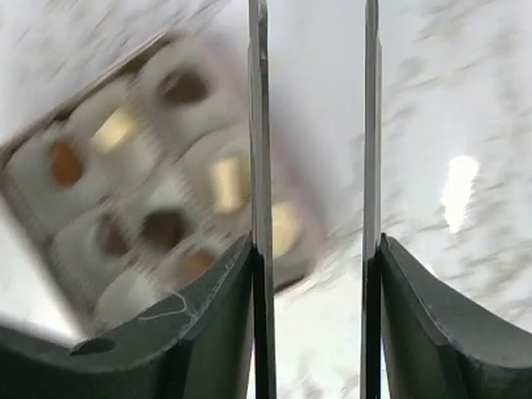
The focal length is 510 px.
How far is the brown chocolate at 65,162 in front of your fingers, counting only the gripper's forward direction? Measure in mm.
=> I'd say 171mm.
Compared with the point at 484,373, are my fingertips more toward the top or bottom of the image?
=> The fingertips are nearer the top of the image than the point at 484,373.
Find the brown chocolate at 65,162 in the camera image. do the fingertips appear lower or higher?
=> In the camera image, the fingertips appear lower than the brown chocolate at 65,162.
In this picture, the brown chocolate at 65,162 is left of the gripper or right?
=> Left, I think.
